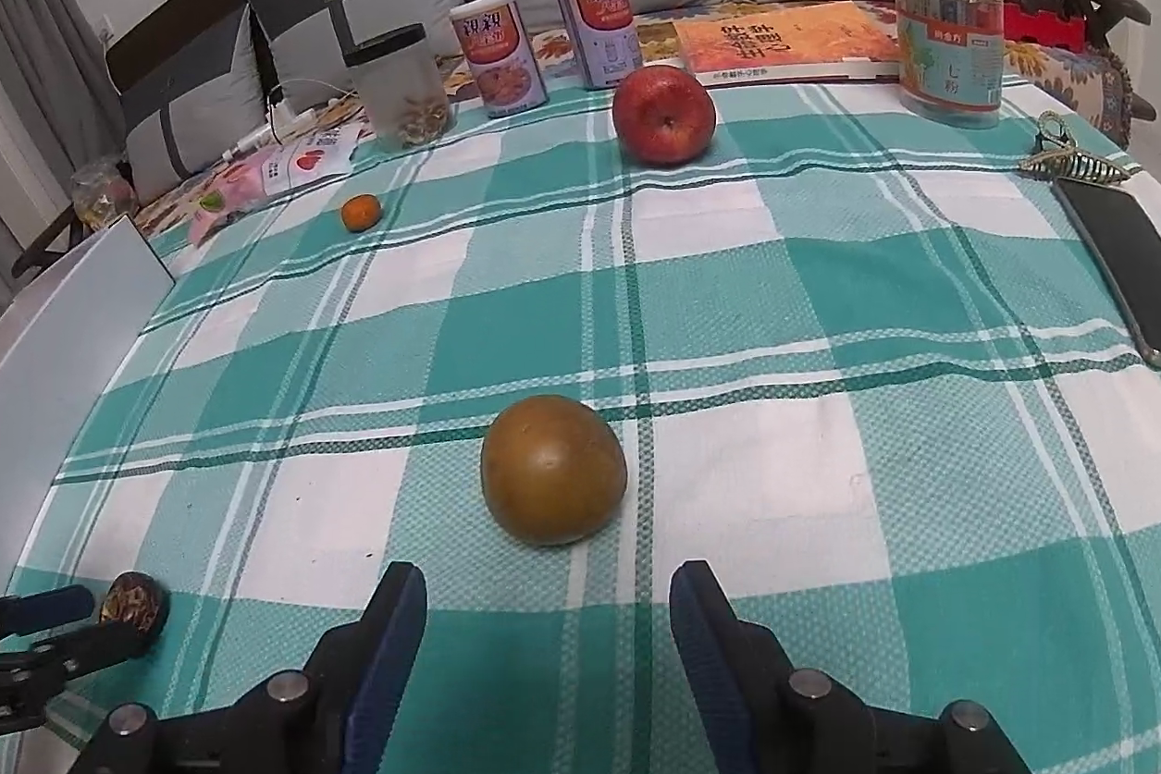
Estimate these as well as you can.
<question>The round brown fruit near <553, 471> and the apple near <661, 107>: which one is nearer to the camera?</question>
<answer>The round brown fruit</answer>
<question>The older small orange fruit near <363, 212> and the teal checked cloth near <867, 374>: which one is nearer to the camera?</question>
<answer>The teal checked cloth</answer>
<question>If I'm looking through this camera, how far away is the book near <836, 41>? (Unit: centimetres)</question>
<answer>38.3 cm</answer>
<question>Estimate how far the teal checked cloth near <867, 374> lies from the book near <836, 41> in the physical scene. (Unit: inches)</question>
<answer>16.2 in</answer>
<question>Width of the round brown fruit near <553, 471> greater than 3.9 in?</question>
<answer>No</answer>
